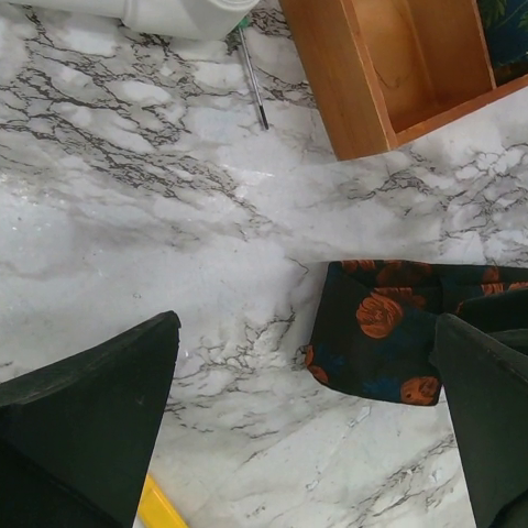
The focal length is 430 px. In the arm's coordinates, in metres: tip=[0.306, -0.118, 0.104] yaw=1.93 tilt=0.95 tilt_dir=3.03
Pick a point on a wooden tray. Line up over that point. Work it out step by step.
Wooden tray: at (396, 68)
Spot straight below the gripper: (221, 296)
Gap right in the image ≈ 0.110 m
Gap up in the image ≈ 0.136 m
Image right, in the arm's axes = (cos(yaw), sin(yaw)) = (cos(1.93), sin(1.93)) = (-0.352, 0.936)
Image up, in the arm's axes = (-sin(yaw), cos(yaw)) = (-0.936, -0.352)
Move = gap right × image right + gap up × image up = 0.110 × (-0.352, 0.936) + 0.136 × (-0.936, -0.352) = (-0.166, 0.055) m
Target = tip + move = (0.306, -0.118) + (-0.166, 0.055) = (0.140, -0.063) m
Distance to move = √((-0.166)² + 0.055²) = 0.175 m
Lined up before the move (within 0.02 m)? 0.175 ≥ 0.02, so no
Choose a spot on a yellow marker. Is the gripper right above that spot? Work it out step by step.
Yellow marker: at (157, 512)
Spot straight below the gripper: (221, 296)
Gap right in the image ≈ -0.036 m
Gap up in the image ≈ -0.105 m
Image right, in the arm's axes = (cos(yaw), sin(yaw)) = (cos(1.93), sin(1.93)) = (-0.352, 0.936)
Image up, in the arm's axes = (-sin(yaw), cos(yaw)) = (-0.936, -0.352)
Move = gap right × image right + gap up × image up = -0.036 × (-0.352, 0.936) + (-0.105) × (-0.936, -0.352) = (0.111, 0.003) m
Target = tip + move = (0.306, -0.118) + (0.111, 0.003) = (0.417, -0.115) m
Distance to move = √(0.111² + 0.003²) = 0.111 m
Lined up (within 0.02 m)? 0.111 ≥ 0.02, so no
